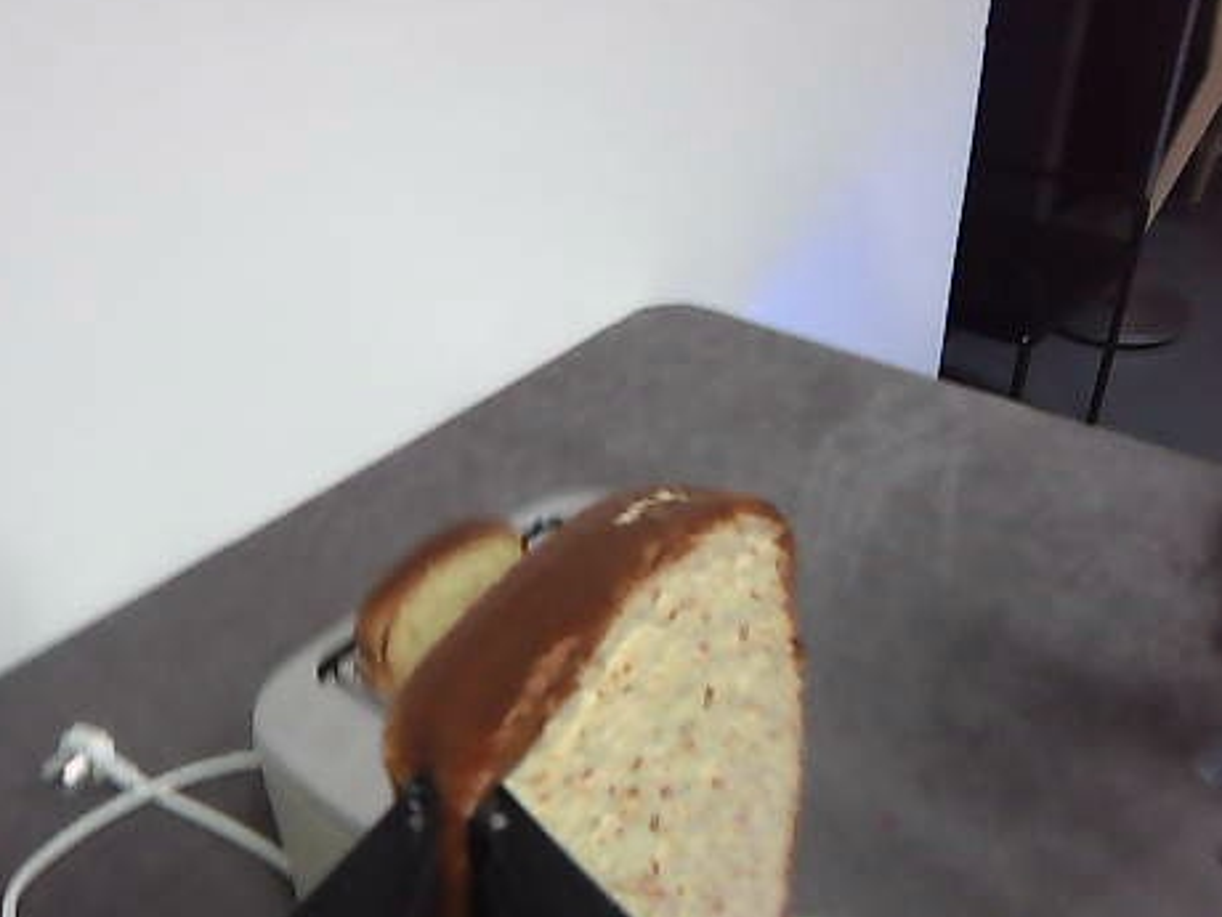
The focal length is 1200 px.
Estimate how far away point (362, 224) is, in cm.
94.4
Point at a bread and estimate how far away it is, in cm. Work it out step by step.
Location: (463, 562)
Endpoints: (361, 665), (495, 522)
Size in the image = √((495 − 361)² + (665 − 522)²) = 196 px
Real size ≈ 9.3 cm
Depth = focal length × real size / size in the image = 1200 × 9.3 / 196 = 56.9 cm
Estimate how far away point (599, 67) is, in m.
1.056
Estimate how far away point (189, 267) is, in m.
0.851
